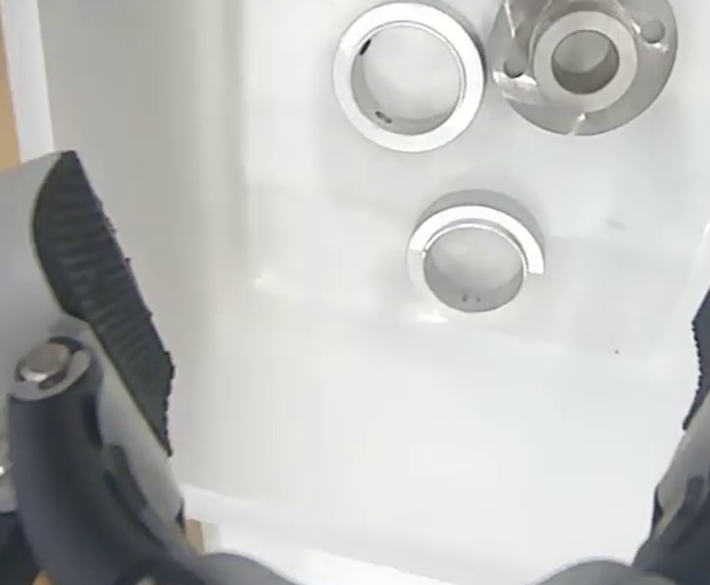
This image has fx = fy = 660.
What's the camera depth reading for pixel (223, 248)?
~256mm
Depth to pixel (216, 336), please.
~257mm
Not the pixel distance, the real one: how far is pixel (583, 142) from pixel (519, 559)?
~130mm
What is the range offset of pixel (583, 142) behind pixel (220, 569)?
~138mm
Pixel (0, 267) and pixel (150, 127): which one is nearer to the camera?
Pixel (0, 267)
